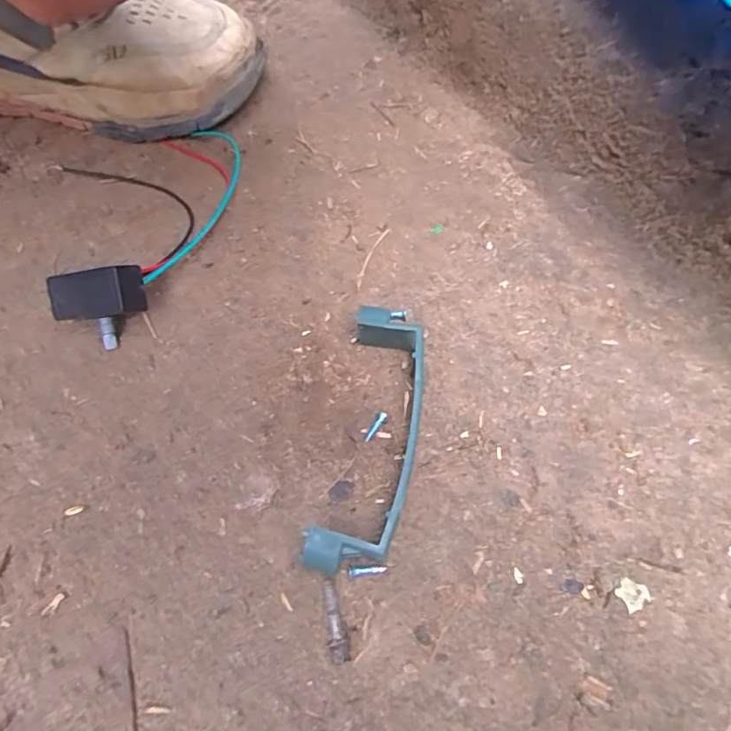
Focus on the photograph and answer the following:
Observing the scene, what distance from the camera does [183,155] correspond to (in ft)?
1.114

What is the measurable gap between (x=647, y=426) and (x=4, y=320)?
329 mm

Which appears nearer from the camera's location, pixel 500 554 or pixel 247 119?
pixel 500 554

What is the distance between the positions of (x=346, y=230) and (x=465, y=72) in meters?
0.131

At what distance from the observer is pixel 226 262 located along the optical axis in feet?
0.973

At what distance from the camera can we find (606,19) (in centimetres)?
25.8

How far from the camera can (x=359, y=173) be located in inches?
12.96

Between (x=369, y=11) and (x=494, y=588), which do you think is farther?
(x=369, y=11)

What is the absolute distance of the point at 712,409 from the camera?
0.249 m

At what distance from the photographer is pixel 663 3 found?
244 mm

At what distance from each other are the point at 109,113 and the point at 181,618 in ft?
0.977

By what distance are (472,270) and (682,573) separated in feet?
0.566

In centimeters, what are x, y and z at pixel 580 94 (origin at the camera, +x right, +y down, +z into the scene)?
(11.3, -14.3, 27.7)

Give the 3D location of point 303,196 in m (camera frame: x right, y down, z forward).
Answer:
(-0.038, -0.103, 0.321)

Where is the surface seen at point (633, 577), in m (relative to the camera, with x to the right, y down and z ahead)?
(0.110, 0.087, 0.217)

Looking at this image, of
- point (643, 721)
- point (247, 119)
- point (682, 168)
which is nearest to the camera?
point (643, 721)

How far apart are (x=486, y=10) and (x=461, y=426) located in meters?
0.238

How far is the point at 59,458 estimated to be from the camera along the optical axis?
246 millimetres

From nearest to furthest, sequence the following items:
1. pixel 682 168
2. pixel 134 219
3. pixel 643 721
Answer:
pixel 643 721 → pixel 682 168 → pixel 134 219

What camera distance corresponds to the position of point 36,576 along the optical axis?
8.73 inches

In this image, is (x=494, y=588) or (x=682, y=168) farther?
(x=682, y=168)

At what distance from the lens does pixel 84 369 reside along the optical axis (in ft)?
0.878

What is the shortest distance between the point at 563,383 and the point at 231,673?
0.631 feet
